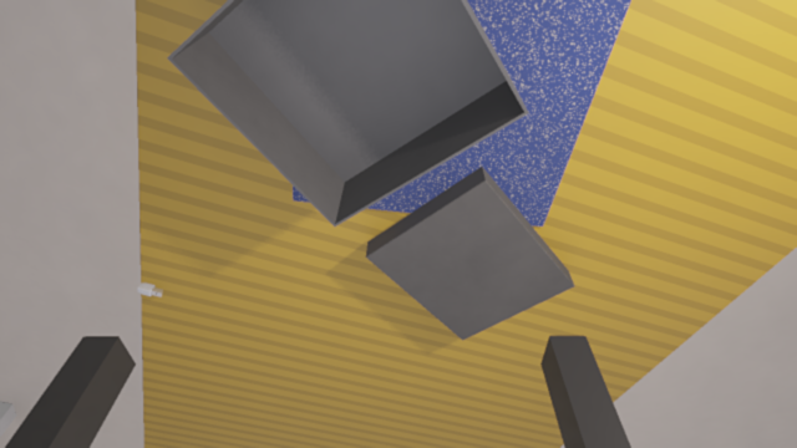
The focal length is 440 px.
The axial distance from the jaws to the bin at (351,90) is 341 millimeters.
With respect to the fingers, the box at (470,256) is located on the right.
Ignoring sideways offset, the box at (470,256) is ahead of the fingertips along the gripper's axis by 312 millimeters.
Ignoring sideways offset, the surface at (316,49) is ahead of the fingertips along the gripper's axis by 341 millimeters.
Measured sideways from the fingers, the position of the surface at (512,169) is 133 millimeters right.
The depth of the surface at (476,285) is 531 millimeters.
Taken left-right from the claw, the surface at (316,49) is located 60 millimeters left.
